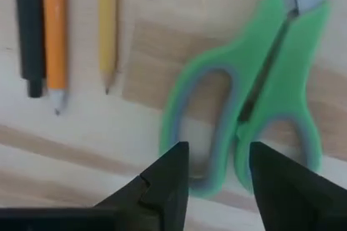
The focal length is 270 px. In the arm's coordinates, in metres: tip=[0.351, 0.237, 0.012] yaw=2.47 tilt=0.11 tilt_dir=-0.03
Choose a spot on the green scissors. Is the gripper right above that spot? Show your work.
Green scissors: at (260, 96)
Spot straight below the gripper: (220, 136)
Gap right in the picture ≈ 0.016 m
Gap up in the picture ≈ 0.019 m
Picture right, in the arm's axes = (cos(yaw), sin(yaw)) = (cos(2.47), sin(2.47)) = (-0.783, 0.622)
Picture up, in the arm's axes = (-sin(yaw), cos(yaw)) = (-0.622, -0.783)
Move = gap right × picture right + gap up × picture up = 0.016 × (-0.783, 0.622) + 0.019 × (-0.622, -0.783) = (-0.024, -0.005) m
Target = tip + move = (0.351, 0.237) + (-0.024, -0.005) = (0.327, 0.232) m
Length of the move = √((-0.024)² + (-0.005)²) = 0.025 m
Lined up (within 0.02 m)? 0.025 ≥ 0.02, so no
